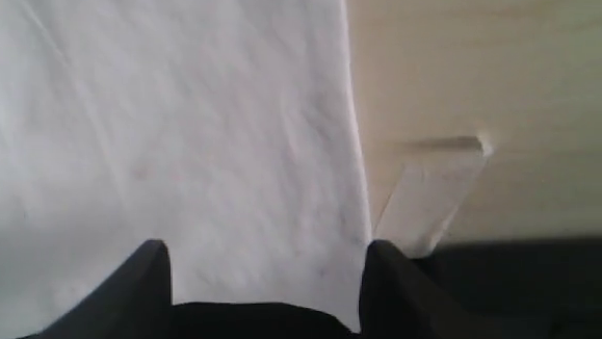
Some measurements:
Q1. Work out how far the gripper fingertips are from the cloth at <142, 79>.
A1. Roughly 0.070 m.

